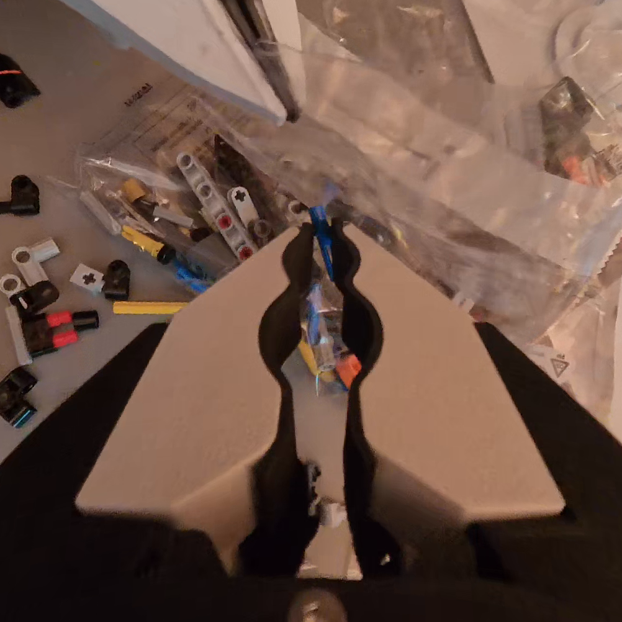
Q1. distance camera the surface at x=562, y=262
(Unit: metres) Use a full sentence.
A1. The surface at x=562, y=262 appears at a camera distance of 0.201 m.

Q2. For this image, determine the depth of the surface at x=147, y=64. (Unit: metres) Tell me briefly.
A2. The surface at x=147, y=64 sits 0.227 m from the camera.

Q3. Based on this photo, what's the distance between the surface at x=562, y=262 and the surface at x=143, y=79? (Unit: metres) Use a full sentence.
A3. The surface at x=143, y=79 lies at a distance from the surface at x=562, y=262 of about 0.202 m.

Q4. What is the depth value of the surface at x=175, y=614? (Unit: metres) Tell me briefly.
A4. The surface at x=175, y=614 is at a depth of 0.053 m.

Q5. The surface at x=143, y=79 farther than the surface at x=445, y=498 by? (Unit: metres) Use a full sentence.
A5. Compared with the surface at x=445, y=498, the surface at x=143, y=79 is farther from the lens by 0.159 m.

Q6. how far is it the surface at x=384, y=162 to the surface at x=147, y=64
(Unit: metres) Use a full sentence.
A6. Between the surface at x=384, y=162 and the surface at x=147, y=64, the distance is 0.120 m.

Q7. Would the surface at x=384, y=162 be farther from the viewpoint than the surface at x=426, y=552?
A7. Yes

Q8. Estimate the real-world distance between the surface at x=175, y=614 and the surface at x=426, y=552. (Unit: metres) Use a full sentence.
A8. The distance of the surface at x=175, y=614 from the surface at x=426, y=552 is about 0.028 m.

